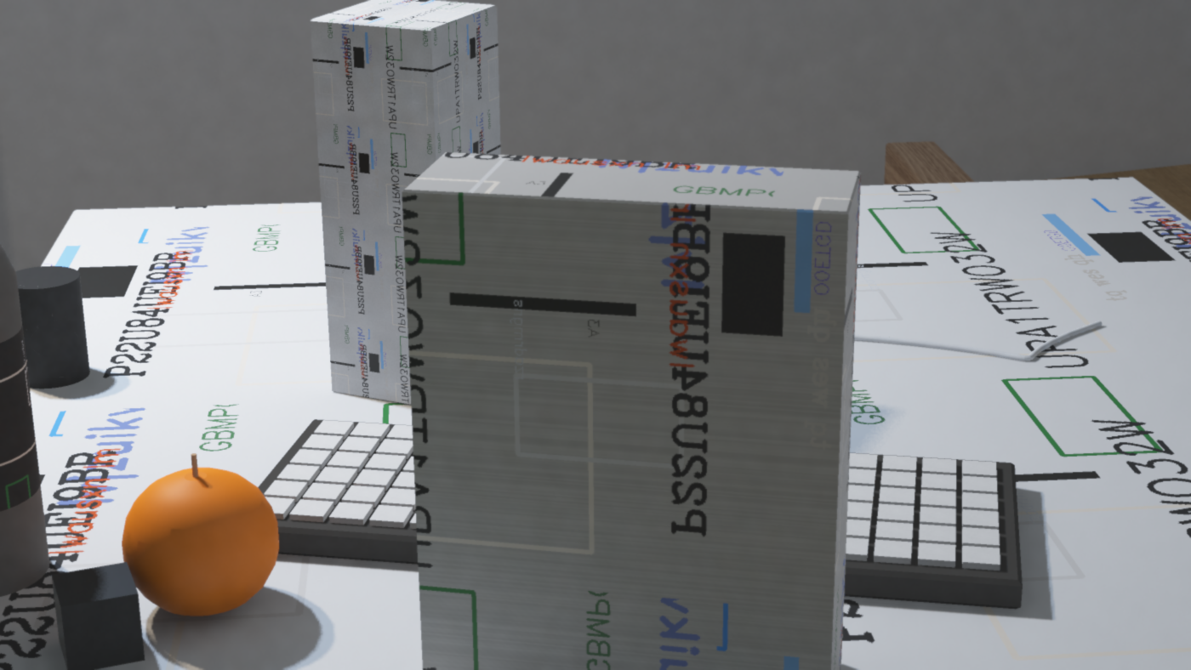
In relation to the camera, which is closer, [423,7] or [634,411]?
[634,411]

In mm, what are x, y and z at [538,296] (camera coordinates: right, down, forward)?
(-21, -14, 702)

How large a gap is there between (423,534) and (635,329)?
122mm

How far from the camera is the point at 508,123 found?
435.1 centimetres

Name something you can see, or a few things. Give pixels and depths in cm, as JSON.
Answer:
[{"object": "box", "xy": [375, 145], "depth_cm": 101.3}]

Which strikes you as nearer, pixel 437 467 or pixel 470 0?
pixel 437 467

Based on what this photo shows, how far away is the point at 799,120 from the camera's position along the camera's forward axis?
4.589m

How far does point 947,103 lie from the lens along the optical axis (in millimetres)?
4706

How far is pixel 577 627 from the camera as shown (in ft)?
2.443

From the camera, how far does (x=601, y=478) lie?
721 millimetres

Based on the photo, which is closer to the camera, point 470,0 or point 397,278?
point 397,278

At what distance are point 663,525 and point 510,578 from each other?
6.6cm

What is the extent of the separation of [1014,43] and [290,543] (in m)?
4.084

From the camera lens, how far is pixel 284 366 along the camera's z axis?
3.656 ft

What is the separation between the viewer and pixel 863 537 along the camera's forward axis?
862 mm

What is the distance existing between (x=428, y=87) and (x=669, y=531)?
351mm

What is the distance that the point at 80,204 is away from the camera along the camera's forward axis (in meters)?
4.094

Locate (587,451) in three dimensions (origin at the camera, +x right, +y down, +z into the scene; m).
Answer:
(-0.003, 0.043, 0.719)
